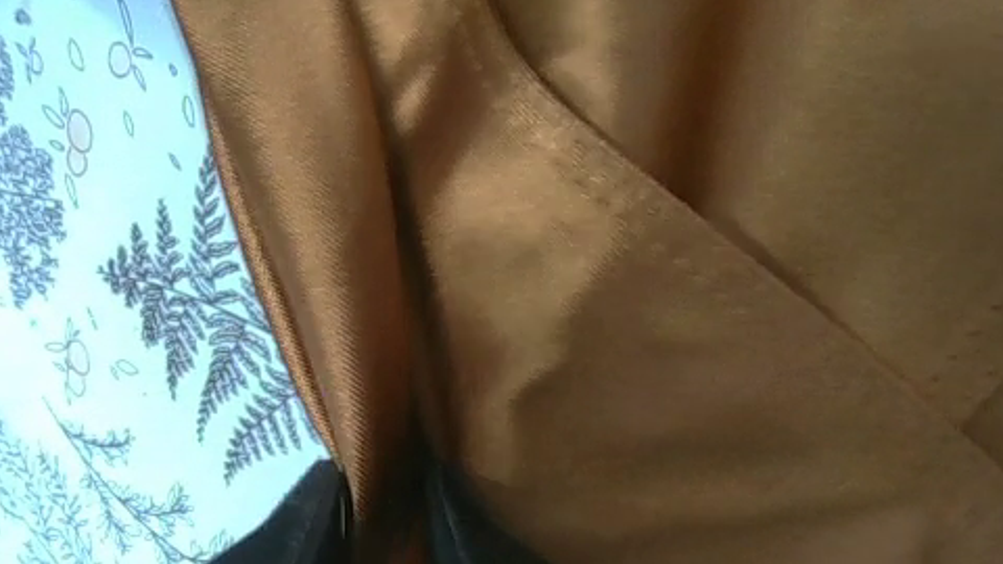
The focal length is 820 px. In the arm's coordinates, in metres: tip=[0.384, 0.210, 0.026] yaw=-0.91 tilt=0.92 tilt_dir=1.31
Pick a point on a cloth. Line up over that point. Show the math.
Cloth: at (642, 174)
Spot straight below the gripper: (416, 464)
Offset right in the picture ≈ 0.045 m
Offset up in the picture ≈ 0.053 m
Picture right, in the arm's axes = (cos(yaw), sin(yaw)) = (cos(-0.91), sin(-0.91)) = (0.614, -0.790)
Picture up, in the arm's axes = (-sin(yaw), cos(yaw)) = (0.790, 0.614)
Move = offset right * picture right + offset up * picture up = 0.045 * (0.614, -0.790) + 0.053 * (0.790, 0.614) = (0.069, -0.003) m
New position = tip + move = (0.384, 0.210) + (0.069, -0.003) = (0.453, 0.207) m
Distance to move = sqrt(0.069^2 + (-0.003)^2) = 0.069 m
Already lined up (within 0.02 m)? 0.069 >= 0.02, so no
